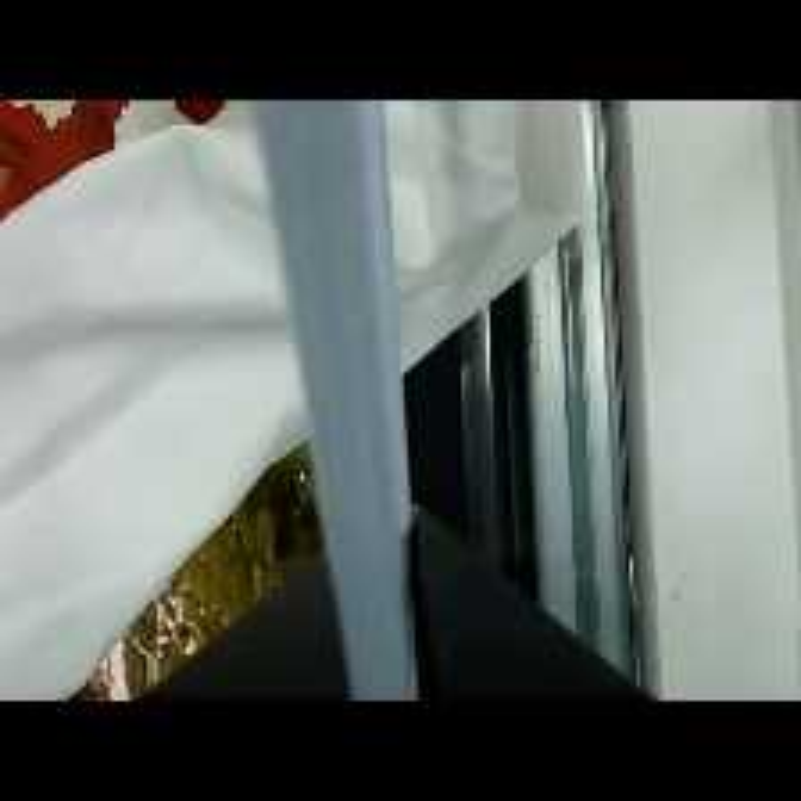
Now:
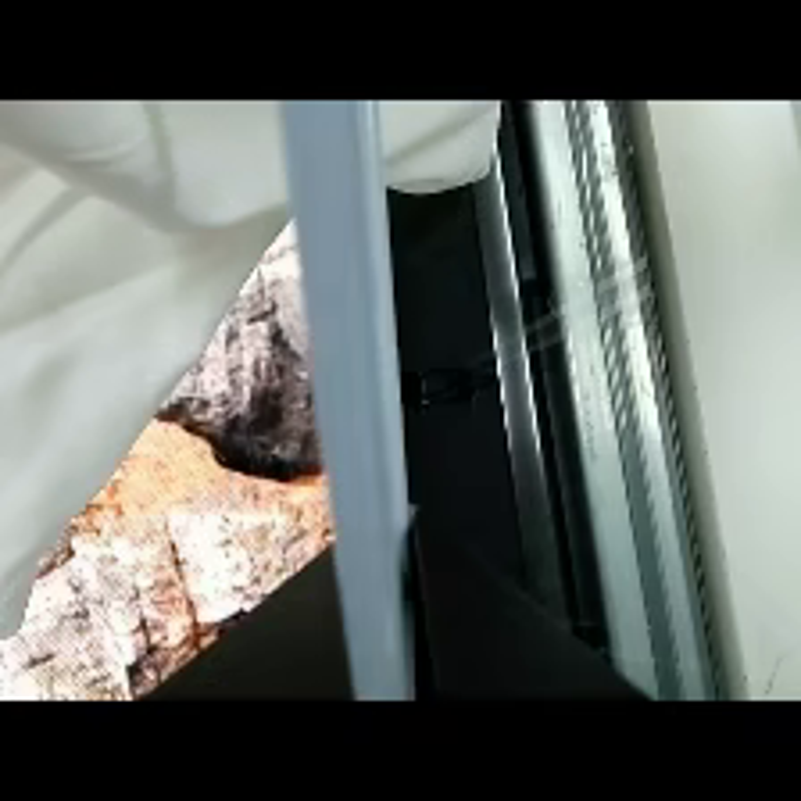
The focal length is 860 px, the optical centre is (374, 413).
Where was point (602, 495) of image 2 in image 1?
[544, 399]
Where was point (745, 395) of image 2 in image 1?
[689, 318]
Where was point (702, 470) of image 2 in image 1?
[640, 385]
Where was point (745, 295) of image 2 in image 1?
[702, 223]
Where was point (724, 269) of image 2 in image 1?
[685, 197]
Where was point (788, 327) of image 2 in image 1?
[738, 258]
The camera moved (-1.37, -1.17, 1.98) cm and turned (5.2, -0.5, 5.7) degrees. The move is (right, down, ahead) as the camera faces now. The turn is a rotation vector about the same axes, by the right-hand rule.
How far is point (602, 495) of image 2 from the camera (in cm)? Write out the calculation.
In image 1: (544, 399)
Lens distortion: small
With the camera's turn undone = (544, 399) rotated by (-5.2, 0.5, -5.7) degrees = (554, 460)
Shift in x = 554 - 602 = -48 px
Pixels from centre = 554 - 374 = 180 px
Depth = (focal length * move right - pixels from centre * move ahead) / shift = (860 * (-1.37) - 180 * 1.98) / (-48) = (-1178.2 - 356.4) / (-48) = -1534.6 / (-48) = 32.0 cm
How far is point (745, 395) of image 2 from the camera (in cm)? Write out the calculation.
In image 1: (689, 318)
Lens distortion: small
With the camera's turn undone = (689, 318) rotated by (-5.2, 0.5, -5.7) degrees = (688, 365)
Shift in x = 688 - 745 = -57 px
Pixels from centre = 688 - 374 = 314 px
Depth = (focal length * move right - pixels from centre * move ahead) / shift = (860 * (-1.37) - 314 * 1.98) / (-57) = (-1178.2 - 621.72) / (-57) = -1799.92 / (-57) = 31.6 cm
